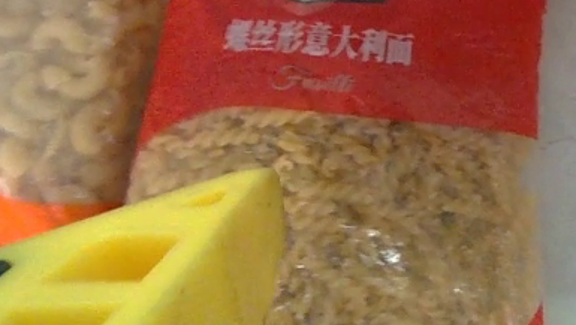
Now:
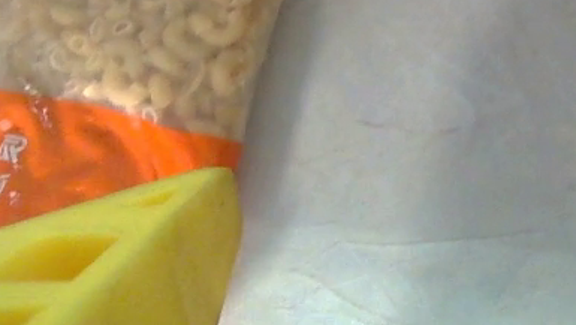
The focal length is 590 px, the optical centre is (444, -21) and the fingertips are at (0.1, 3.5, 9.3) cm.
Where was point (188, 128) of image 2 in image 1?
[47, 197]
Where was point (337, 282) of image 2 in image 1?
out of view
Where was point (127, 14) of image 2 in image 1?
out of view
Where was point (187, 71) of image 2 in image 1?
[43, 132]
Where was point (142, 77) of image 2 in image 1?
out of view
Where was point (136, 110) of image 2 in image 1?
out of view
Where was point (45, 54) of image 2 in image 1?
out of view
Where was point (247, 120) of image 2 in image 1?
[125, 179]
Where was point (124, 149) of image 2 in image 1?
out of view
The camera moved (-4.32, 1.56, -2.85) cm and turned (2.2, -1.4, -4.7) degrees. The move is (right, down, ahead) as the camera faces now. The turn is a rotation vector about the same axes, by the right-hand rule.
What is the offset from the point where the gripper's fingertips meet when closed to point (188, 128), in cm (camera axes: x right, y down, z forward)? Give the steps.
Same point in image 1: (47, 197)
Lens distortion: small
With the camera's turn undone = (47, 197) rotated by (-2.2, 1.4, 4.7) degrees = (45, 186)
Shift in x = 45 - 188 = -143 px
Pixels from centre = 45 - 444 = -399 px
Depth = (focal length · move right - pixels from centre · move ahead) / shift = (590 · (-4.32) - (-399) · (-2.85)) / (-143) = (-2548.8 - 1137.15) / (-143) = -3685.95 / (-143) = 25.8 cm
Right of the camera = (x - centre x) · depth / focal length = (188 - 444) · 25.8 / 590 = -11.2 cm
Down from the camera = (y - centre y) · depth / focal length = (128 - (-21)) · 25.8 / 590 = 6.5 cm
From the fingertips = (right, down, depth) - fingertips = (-11.2, 6.5, 25.8) - (0.1, 3.5, 9.3) = (-11.3, 3.0, 16.5) cm
Is that point where the fingertips would close? no
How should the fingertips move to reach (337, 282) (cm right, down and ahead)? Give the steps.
Same point in image 1: out of view, so can't triangulate
Estimated depth ≈ 25.5 cm
Right of the camera = (x - centre x) · depth / focal length = (337 - 444) · 25.5 / 590 = -4.6 cm
Down from the camera = (y - centre y) · depth / focal length = (282 - (-21)) · 25.5 / 590 = 13.1 cm
From the fingertips = (right, down, depth) - fingertips = (-4.6, 13.1, 25.5) - (0.1, 3.5, 9.3) = (-4.7, 9.6, 16.2) cm
Is that point where the fingertips would close? no
